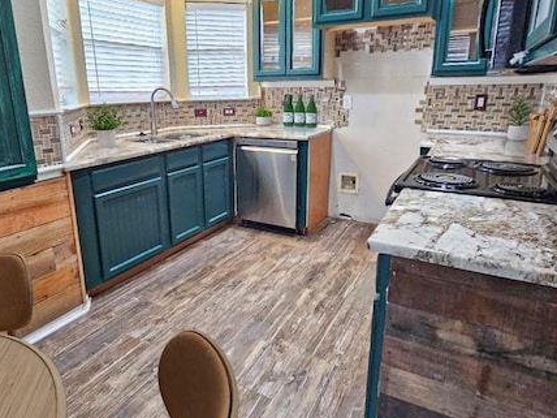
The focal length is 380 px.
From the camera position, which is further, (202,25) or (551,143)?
(202,25)

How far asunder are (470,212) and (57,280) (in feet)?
6.93

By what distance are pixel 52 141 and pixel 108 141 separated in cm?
72

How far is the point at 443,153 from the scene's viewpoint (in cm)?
249

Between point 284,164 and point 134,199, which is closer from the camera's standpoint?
point 134,199

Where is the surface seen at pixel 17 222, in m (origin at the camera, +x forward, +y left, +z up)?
(1.88, 1.33, -0.06)

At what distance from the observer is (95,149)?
102 inches

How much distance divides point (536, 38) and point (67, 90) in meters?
2.70

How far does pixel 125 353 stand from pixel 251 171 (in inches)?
76.2

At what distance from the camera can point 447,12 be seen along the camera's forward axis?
2902mm

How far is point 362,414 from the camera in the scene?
1710mm

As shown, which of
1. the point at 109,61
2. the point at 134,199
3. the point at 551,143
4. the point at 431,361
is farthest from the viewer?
the point at 109,61

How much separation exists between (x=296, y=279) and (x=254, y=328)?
65 cm

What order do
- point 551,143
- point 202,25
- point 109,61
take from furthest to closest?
point 202,25
point 109,61
point 551,143

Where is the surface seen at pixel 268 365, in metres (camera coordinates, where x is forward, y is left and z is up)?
(1.98, 0.06, -0.78)

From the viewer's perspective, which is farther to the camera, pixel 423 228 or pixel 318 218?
pixel 318 218

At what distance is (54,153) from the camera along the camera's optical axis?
2.00 metres

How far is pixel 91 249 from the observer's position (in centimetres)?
235

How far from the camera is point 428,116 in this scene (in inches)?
133

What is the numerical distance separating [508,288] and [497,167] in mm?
1216

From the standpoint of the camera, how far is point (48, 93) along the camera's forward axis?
1909mm

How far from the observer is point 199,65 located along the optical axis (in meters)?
3.75

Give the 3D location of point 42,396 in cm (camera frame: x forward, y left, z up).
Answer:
(80, 49, -39)
